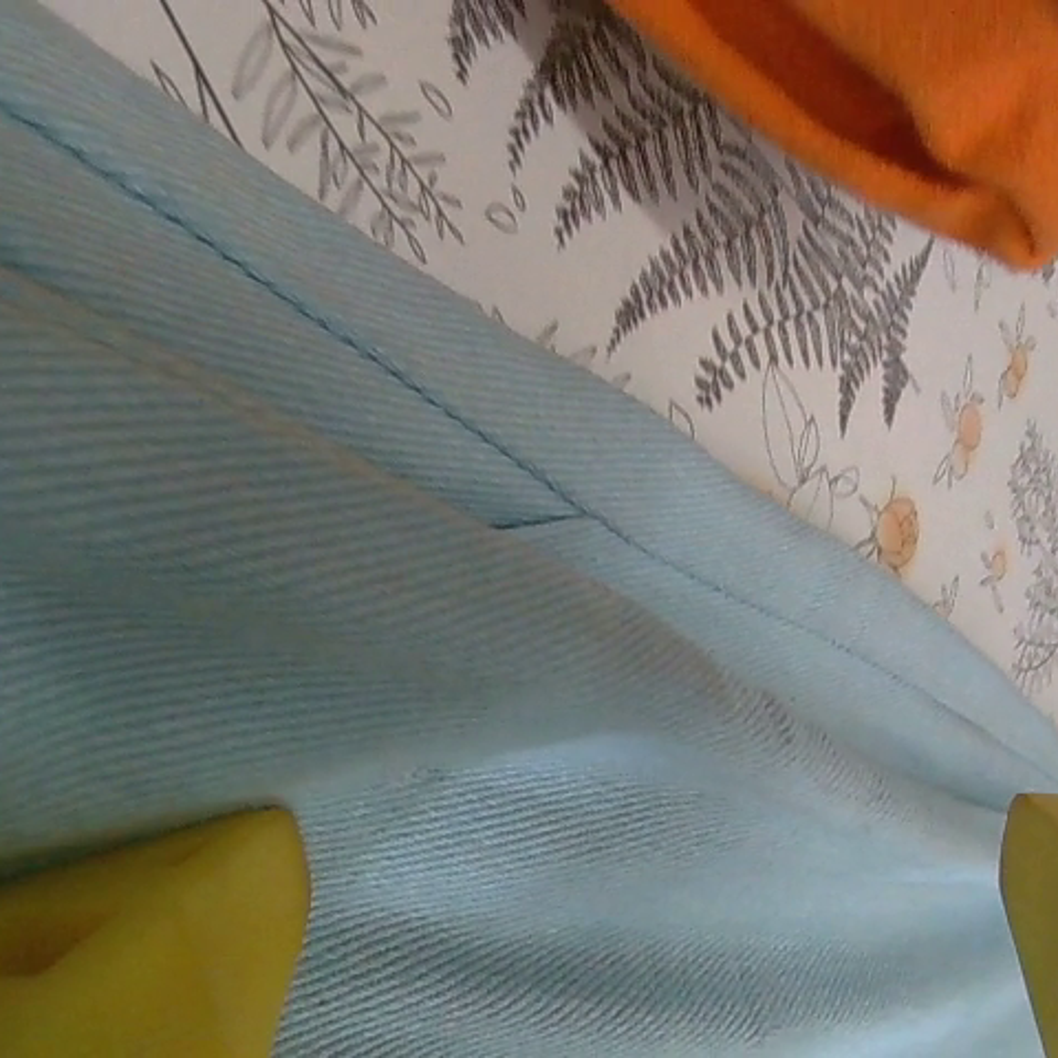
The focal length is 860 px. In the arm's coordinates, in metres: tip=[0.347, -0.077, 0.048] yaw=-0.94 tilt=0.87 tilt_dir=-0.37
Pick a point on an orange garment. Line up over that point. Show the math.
Orange garment: at (907, 100)
Going straight down, the gripper lands at: (497, 788)
Offset right in the image ≈ 0.033 m
Offset up in the image ≈ 0.086 m
Image right, in the arm's axes = (cos(yaw), sin(yaw)) = (cos(-0.94), sin(-0.94)) = (0.590, -0.808)
Image up, in the arm's axes = (-sin(yaw), cos(yaw)) = (0.808, 0.590)
Move = offset right × image right + offset up × image up = 0.033 × (0.590, -0.808) + 0.086 × (0.808, 0.590) = (0.089, 0.024) m
Goal = tip + move = (0.347, -0.077) + (0.089, 0.024) = (0.436, -0.053) m
Distance to move = √(0.089² + 0.024²) = 0.092 m
Lined up before moving (within 0.02 m)? 0.092 ≥ 0.02, so no
